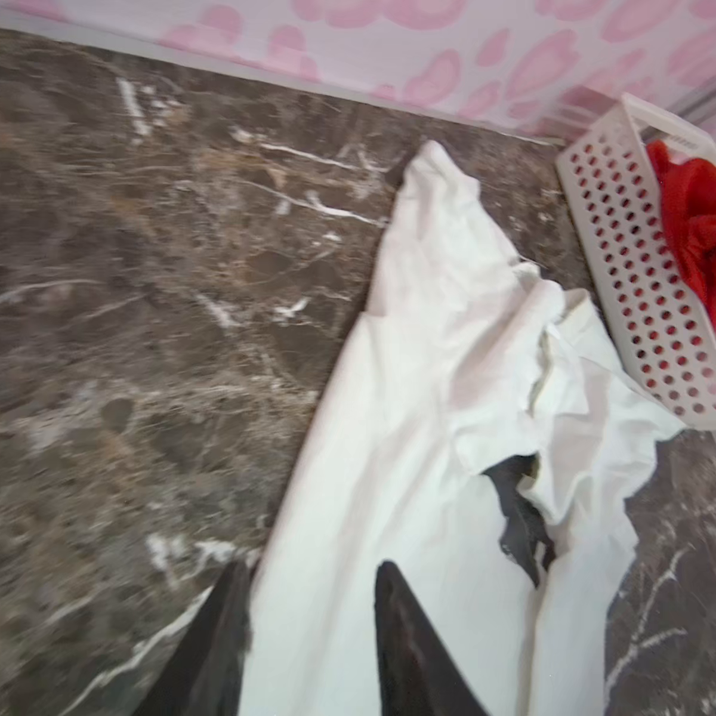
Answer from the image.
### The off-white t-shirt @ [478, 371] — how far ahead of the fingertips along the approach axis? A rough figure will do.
~219mm

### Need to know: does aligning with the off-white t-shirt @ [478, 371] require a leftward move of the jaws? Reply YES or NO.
NO

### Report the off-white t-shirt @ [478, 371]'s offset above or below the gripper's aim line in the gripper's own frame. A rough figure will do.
down by 67mm

